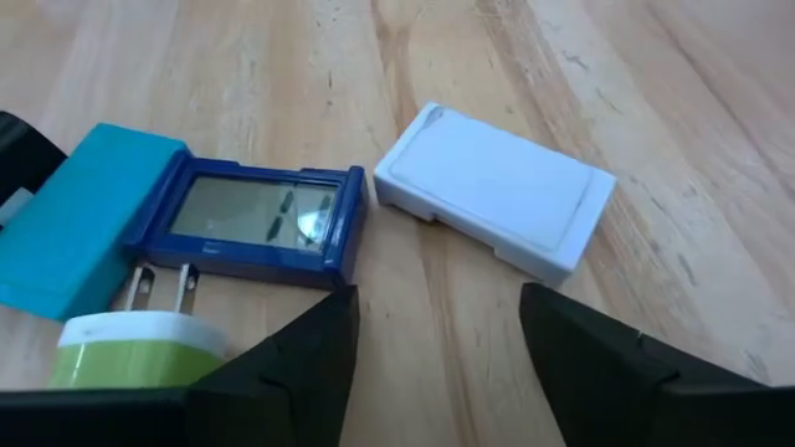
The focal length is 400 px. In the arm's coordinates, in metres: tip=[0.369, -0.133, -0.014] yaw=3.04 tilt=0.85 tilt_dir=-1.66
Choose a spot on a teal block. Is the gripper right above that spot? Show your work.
Teal block: pixel (65, 260)
Where the gripper would land: (437, 297)
Offset right in the image: about -0.094 m
Offset up in the image: about 0.005 m
Image right, in the arm's axes = (cos(yaw), sin(yaw)) = (cos(3.04), sin(3.04)) = (-0.995, 0.101)
Image up, in the arm's axes = (-sin(yaw), cos(yaw)) = (-0.101, -0.995)
Move = offset right * image right + offset up * image up = -0.094 * (-0.995, 0.101) + 0.005 * (-0.101, -0.995) = (0.093, -0.014) m
Target = tip + move = (0.369, -0.133) + (0.093, -0.014) = (0.462, -0.147) m
Length of the move = sqrt(0.093^2 + (-0.014)^2) = 0.094 m
Lined up (within 0.02 m)? 0.094 >= 0.02, so no
